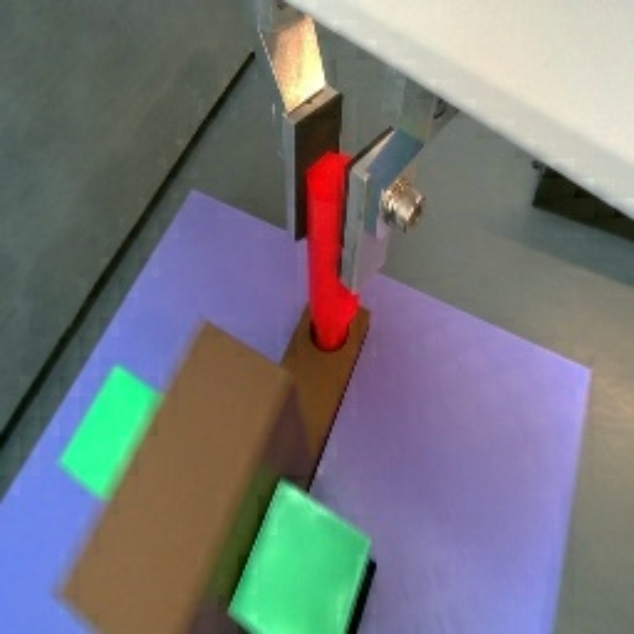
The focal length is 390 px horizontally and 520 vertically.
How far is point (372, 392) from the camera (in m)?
0.18
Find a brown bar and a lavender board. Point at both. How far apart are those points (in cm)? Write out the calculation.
Brown bar: at (179, 531), depth ≈ 9.3 cm
Lavender board: at (454, 444), depth ≈ 16.8 cm
Gap in the image plane ≈ 9.5 cm
Depth gap = 16.8 - 9.3 = 7.5 cm
Distance = √(gap in the image plane² + depth gap²) = √(9.5² + 7.5²) = 12.1 cm
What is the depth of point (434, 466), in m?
0.17
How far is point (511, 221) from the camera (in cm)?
27.3
